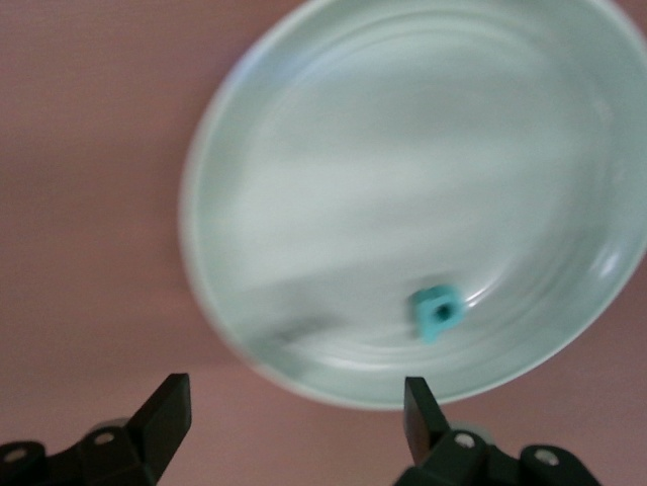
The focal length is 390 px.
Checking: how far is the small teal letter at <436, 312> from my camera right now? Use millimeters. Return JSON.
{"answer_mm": 208}
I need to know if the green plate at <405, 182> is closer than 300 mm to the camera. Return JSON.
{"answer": true}
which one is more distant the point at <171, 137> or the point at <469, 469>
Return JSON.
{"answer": "point at <171, 137>"}
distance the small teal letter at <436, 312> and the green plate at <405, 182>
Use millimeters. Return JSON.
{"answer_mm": 75}
